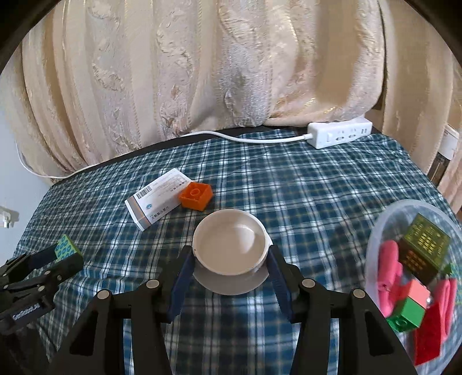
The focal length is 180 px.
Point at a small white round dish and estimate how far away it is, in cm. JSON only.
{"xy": [229, 245], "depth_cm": 11.6}
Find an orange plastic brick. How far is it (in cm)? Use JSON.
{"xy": [195, 196], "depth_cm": 22.5}
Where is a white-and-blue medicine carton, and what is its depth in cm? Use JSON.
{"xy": [156, 202], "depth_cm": 22.8}
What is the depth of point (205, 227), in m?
0.12
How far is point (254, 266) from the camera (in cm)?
10.2
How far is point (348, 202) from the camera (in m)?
0.20
